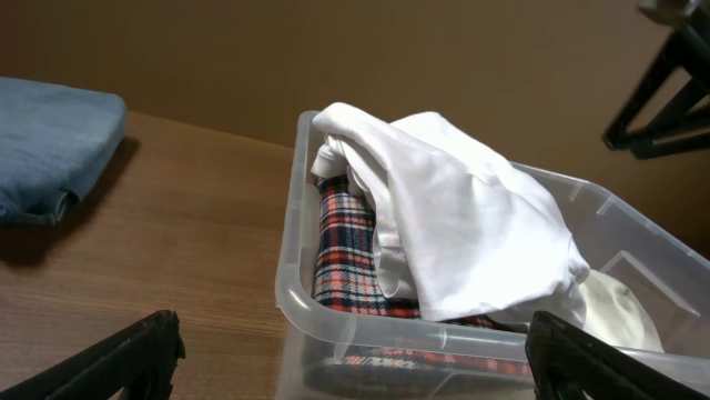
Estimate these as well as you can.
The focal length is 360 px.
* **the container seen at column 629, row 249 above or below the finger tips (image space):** above
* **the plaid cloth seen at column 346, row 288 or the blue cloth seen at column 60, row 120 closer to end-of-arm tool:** the plaid cloth
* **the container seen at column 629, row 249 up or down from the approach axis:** down
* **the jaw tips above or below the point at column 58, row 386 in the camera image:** above
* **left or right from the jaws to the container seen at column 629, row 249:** right
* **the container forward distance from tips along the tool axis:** 0.25 meters
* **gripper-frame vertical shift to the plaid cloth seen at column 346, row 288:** 0.06 meters down
